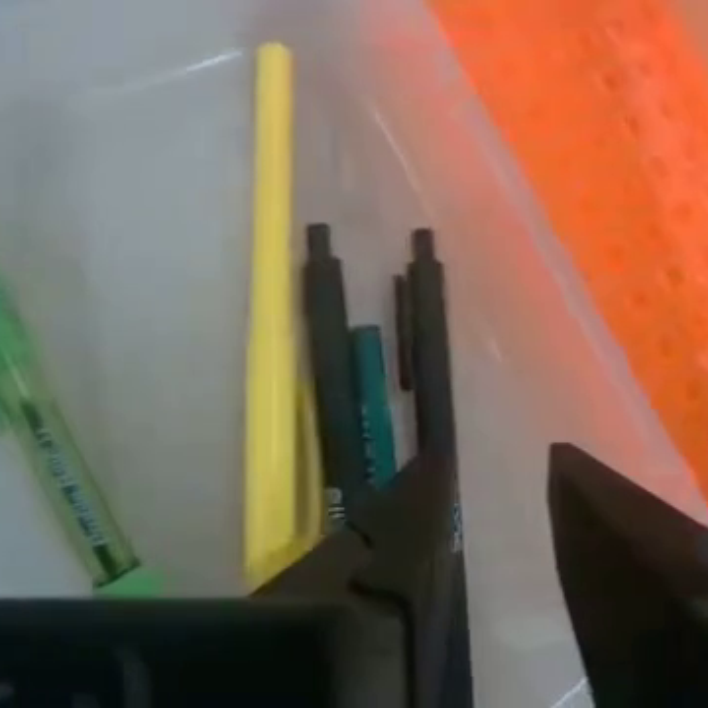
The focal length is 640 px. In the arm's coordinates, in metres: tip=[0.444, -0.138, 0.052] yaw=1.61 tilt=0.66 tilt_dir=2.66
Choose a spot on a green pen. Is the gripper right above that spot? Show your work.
Green pen: pixel (16, 421)
Going straight down, the gripper lands at: (395, 474)
Offset right in the image ≈ -0.086 m
Offset up in the image ≈ 0.010 m
Image right, in the arm's axes = (cos(yaw), sin(yaw)) = (cos(1.61), sin(1.61)) = (-0.039, 0.999)
Image up, in the arm's axes = (-sin(yaw), cos(yaw)) = (-0.999, -0.039)
Move = offset right * image right + offset up * image up = -0.086 * (-0.039, 0.999) + 0.010 * (-0.999, -0.039) = (-0.007, -0.086) m
New position = tip + move = (0.444, -0.138) + (-0.007, -0.086) = (0.437, -0.224) m
Length of the move = sqrt((-0.007)^2 + (-0.086)^2) = 0.086 m
Lined up (within 0.02 m)? 0.086 >= 0.02, so no
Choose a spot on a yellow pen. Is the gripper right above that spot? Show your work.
Yellow pen: pixel (272, 295)
Going straight down, the gripper lands at: (395, 474)
Offset right in the image ≈ -0.034 m
Offset up in the image ≈ 0.041 m
Image right, in the arm's axes = (cos(yaw), sin(yaw)) = (cos(1.61), sin(1.61)) = (-0.039, 0.999)
Image up, in the arm's axes = (-sin(yaw), cos(yaw)) = (-0.999, -0.039)
Move = offset right * image right + offset up * image up = -0.034 * (-0.039, 0.999) + 0.041 * (-0.999, -0.039) = (-0.040, -0.036) m
New position = tip + move = (0.444, -0.138) + (-0.040, -0.036) = (0.404, -0.174) m
Length of the move = sqrt((-0.040)^2 + (-0.036)^2) = 0.054 m
Lined up (within 0.02 m)? 0.054 >= 0.02, so no
